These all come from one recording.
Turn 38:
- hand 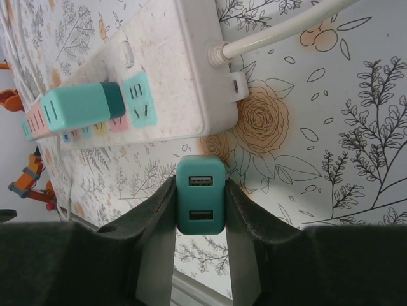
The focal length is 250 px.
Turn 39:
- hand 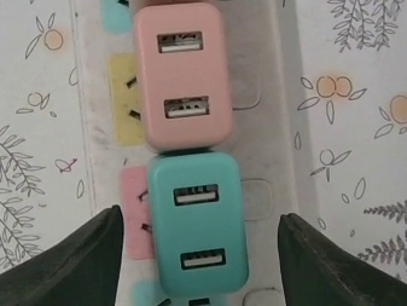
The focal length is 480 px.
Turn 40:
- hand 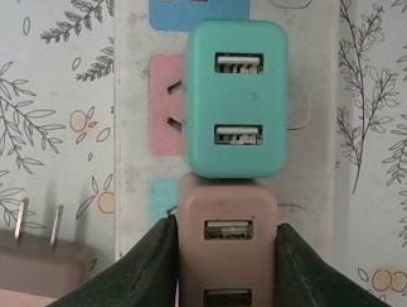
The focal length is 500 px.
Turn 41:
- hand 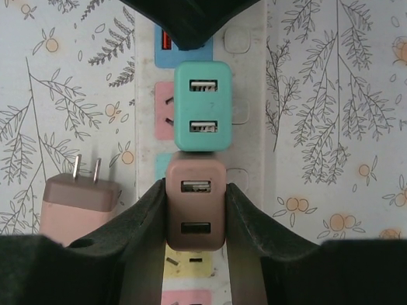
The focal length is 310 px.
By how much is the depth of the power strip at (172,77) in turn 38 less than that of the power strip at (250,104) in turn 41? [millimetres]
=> 46
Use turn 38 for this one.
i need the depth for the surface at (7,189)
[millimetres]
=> 684
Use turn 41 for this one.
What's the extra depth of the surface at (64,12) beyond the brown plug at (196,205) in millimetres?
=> 69
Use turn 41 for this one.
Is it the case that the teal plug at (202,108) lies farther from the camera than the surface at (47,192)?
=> No
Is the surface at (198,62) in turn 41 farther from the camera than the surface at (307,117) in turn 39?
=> No
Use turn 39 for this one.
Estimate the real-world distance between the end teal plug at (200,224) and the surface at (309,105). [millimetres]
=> 104
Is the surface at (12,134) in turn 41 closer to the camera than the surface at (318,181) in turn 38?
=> No
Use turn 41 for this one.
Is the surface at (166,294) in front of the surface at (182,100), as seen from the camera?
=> No
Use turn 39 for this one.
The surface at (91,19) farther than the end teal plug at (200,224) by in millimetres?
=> 44
